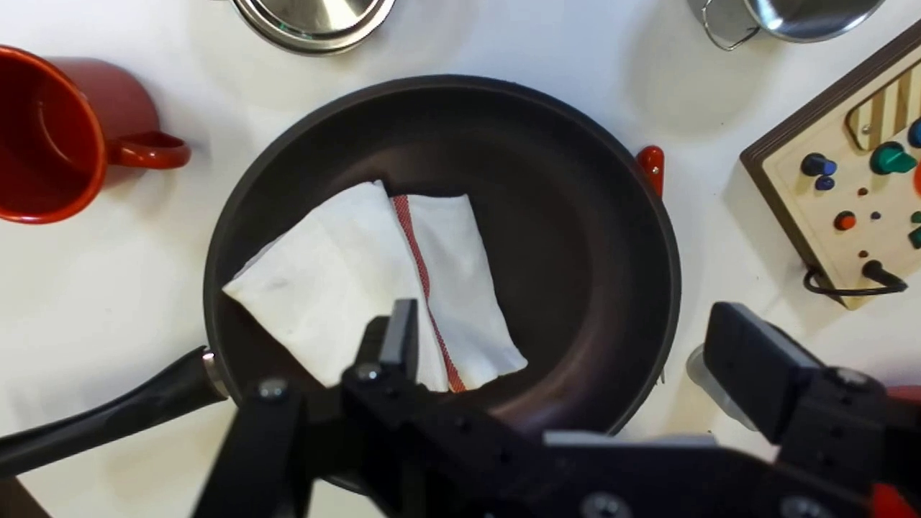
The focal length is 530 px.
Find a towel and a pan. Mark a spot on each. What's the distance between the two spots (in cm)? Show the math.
Towel: pixel (345, 266), depth: about 35.6 cm
Pan: pixel (555, 186), depth: about 37.1 cm
Difference across the image: about 15.4 cm
Depth difference = 37.1 - 35.6 = 1.5 cm
Distance = sqrt(difference across the image^2 + depth difference^2) = sqrt(15.4^2 + 1.5^2) = 15.5 cm
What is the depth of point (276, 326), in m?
0.370
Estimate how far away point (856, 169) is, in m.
0.350
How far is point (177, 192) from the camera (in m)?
0.362
